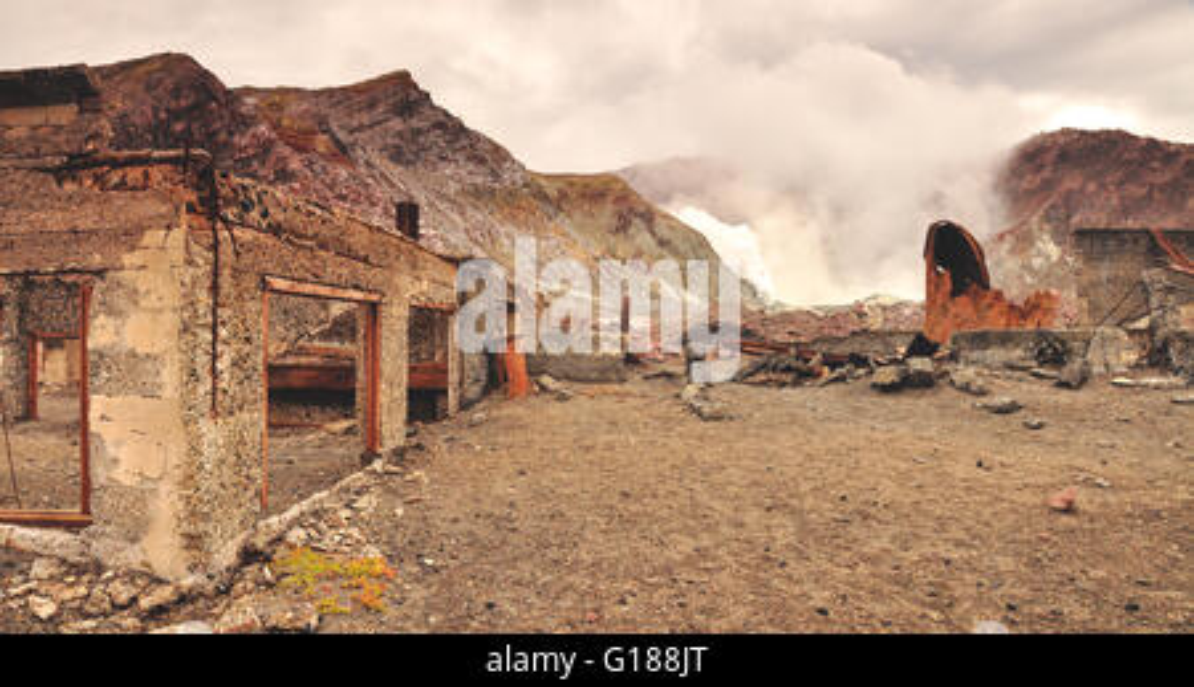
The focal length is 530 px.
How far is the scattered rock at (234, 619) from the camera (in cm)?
289.6
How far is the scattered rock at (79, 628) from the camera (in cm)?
295.3
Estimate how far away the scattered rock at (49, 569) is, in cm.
336.7
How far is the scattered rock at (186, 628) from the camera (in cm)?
287.3
